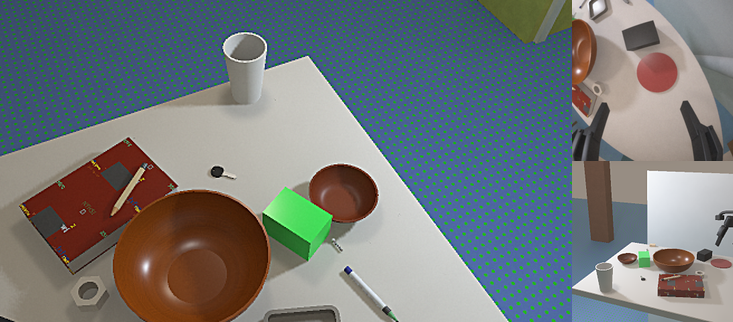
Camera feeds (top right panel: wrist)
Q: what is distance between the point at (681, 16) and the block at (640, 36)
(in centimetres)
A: 60.6
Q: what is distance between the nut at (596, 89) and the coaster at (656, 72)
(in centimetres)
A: 19.8
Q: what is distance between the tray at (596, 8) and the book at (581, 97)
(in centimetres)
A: 31.2
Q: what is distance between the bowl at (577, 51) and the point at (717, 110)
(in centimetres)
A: 52.8
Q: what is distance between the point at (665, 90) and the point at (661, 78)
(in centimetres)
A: 3.3
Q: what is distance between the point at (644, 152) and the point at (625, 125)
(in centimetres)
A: 21.8
